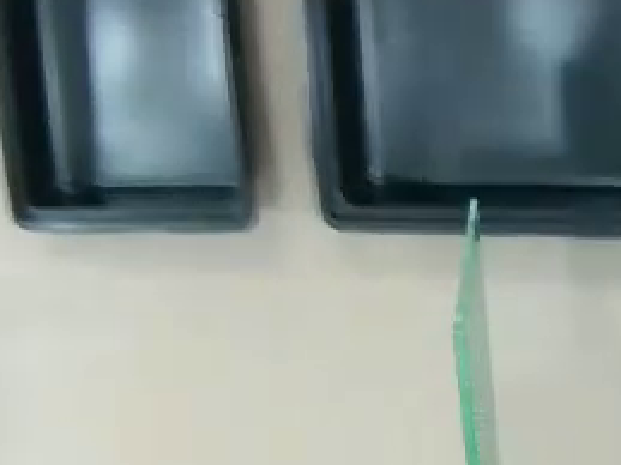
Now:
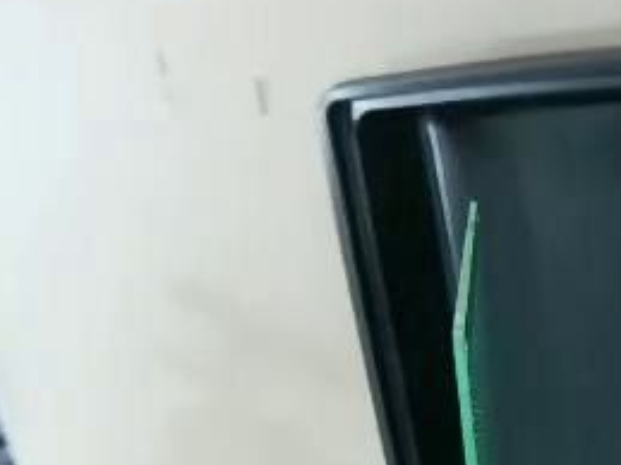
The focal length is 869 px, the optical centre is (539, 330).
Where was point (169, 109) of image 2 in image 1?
out of view
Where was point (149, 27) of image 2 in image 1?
out of view
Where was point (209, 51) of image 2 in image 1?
out of view
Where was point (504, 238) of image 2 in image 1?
out of view
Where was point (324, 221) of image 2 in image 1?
out of view
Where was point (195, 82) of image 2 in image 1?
out of view
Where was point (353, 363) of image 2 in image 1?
out of view
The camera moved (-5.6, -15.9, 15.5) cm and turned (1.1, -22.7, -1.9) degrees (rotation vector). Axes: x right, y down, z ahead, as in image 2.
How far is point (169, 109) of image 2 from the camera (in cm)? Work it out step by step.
In image 1: out of view, so can't triangulate
Depth ≈ 30.3 cm
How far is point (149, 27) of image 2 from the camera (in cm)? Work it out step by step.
In image 1: out of view, so can't triangulate
Depth ≈ 29.4 cm
